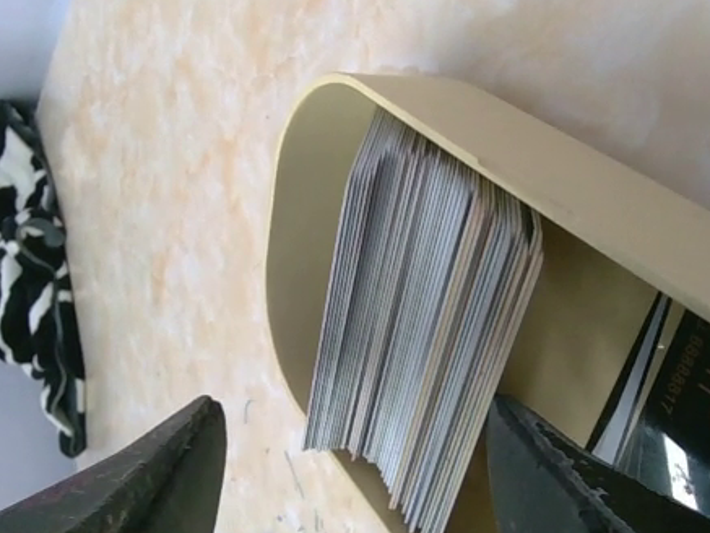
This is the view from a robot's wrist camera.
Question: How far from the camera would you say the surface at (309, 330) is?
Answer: 0.222 m

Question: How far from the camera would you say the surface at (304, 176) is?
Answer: 0.203 m

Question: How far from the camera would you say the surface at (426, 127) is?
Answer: 0.144 m

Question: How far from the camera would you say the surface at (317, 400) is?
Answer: 0.192 m

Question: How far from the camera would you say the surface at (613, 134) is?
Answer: 0.157 m

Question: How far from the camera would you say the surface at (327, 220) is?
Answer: 0.210 m

